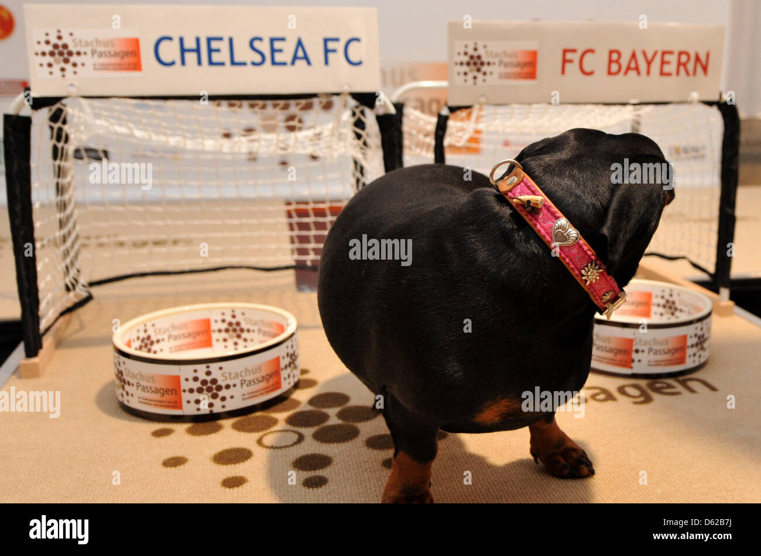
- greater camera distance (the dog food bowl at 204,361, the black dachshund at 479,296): dog food bowl
